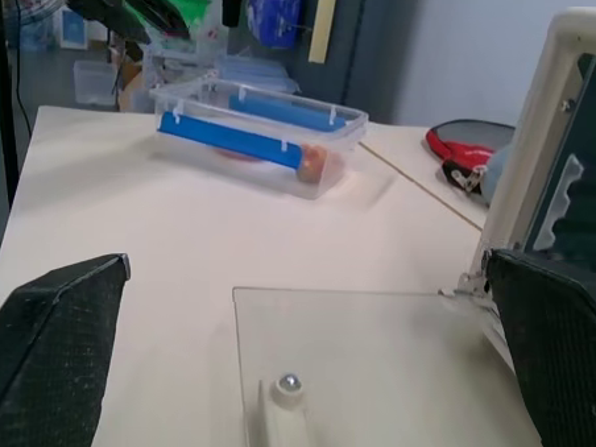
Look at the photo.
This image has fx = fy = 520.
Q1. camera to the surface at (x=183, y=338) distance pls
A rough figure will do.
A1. about 28 centimetres

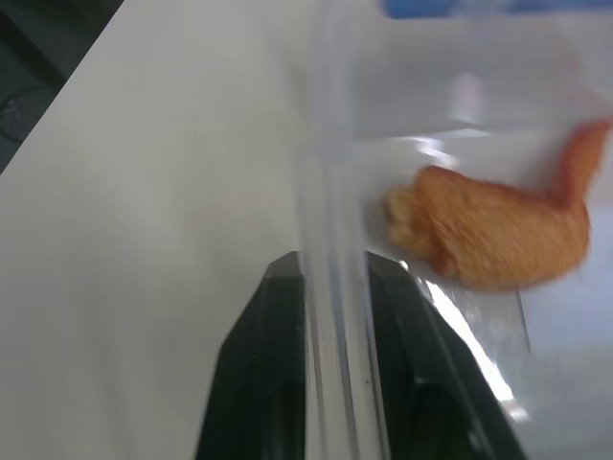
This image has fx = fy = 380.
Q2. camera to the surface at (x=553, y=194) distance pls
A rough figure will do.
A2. about 13 centimetres

